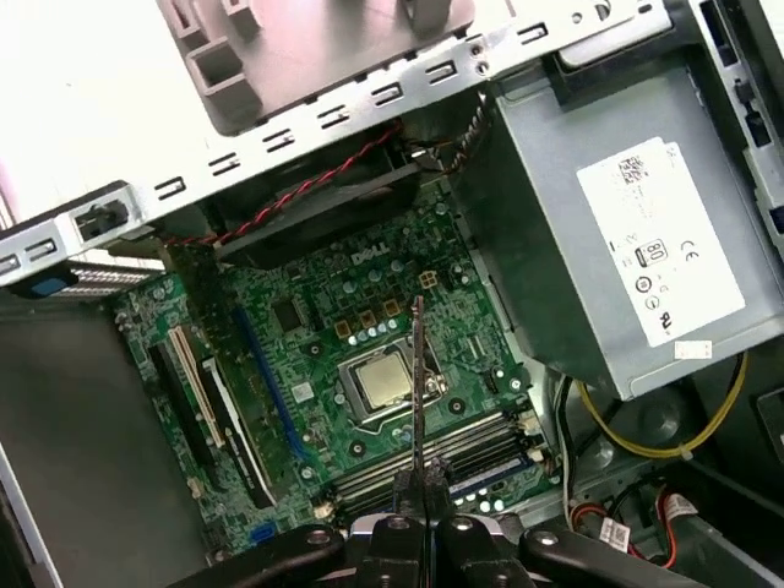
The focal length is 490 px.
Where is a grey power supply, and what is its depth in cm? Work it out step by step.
Position in the image: (625, 245)
Edges: (569, 110), (681, 375)
Span in pixels = √((681 - 569)² + (375 - 110)²) = 288 px
Actual span ≈ 11.7 cm
Depth = focal length × actual span / span in pixels = 490 × 11.7 / 288 = 19.9 cm
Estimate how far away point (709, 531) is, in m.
0.264
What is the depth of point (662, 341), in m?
0.196
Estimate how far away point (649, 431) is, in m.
0.349
